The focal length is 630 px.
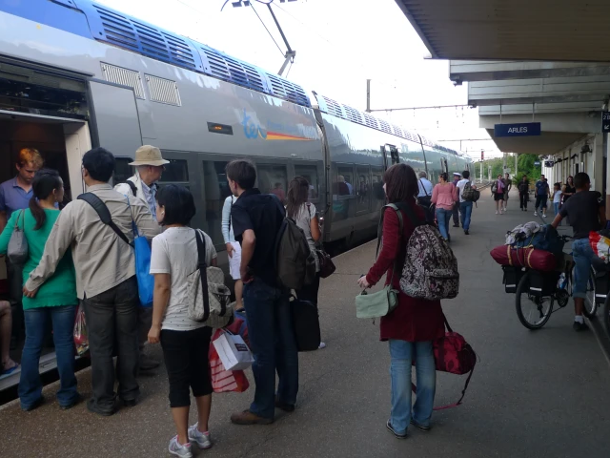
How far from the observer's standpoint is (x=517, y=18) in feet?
25.4

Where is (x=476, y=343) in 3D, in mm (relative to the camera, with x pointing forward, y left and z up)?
(6578, -1791, -1192)

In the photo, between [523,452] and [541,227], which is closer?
[523,452]

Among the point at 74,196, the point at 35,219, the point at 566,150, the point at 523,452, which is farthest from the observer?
the point at 566,150

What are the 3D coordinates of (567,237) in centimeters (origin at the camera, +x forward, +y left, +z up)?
(711, -298, -9)

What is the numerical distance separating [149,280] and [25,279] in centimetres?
116

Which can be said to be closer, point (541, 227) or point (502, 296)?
point (541, 227)

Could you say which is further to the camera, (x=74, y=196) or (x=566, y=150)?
(x=566, y=150)

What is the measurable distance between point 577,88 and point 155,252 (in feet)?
56.5

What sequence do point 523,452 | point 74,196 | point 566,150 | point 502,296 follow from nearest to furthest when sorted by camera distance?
point 523,452 < point 74,196 < point 502,296 < point 566,150

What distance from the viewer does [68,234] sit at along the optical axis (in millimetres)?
4477

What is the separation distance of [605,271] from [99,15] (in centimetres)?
578

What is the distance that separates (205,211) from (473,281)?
4889mm

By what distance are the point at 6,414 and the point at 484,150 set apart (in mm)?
77082

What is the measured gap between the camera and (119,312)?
15.5ft

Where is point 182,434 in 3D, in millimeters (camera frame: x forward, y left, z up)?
(3889, 748, -1256)

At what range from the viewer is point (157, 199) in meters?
3.87

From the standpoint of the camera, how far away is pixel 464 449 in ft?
13.2

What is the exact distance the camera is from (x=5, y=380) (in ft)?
16.4

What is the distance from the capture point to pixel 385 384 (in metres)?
5.29

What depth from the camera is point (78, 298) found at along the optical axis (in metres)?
4.76

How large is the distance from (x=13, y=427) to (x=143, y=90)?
3.74 m

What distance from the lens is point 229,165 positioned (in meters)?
4.36
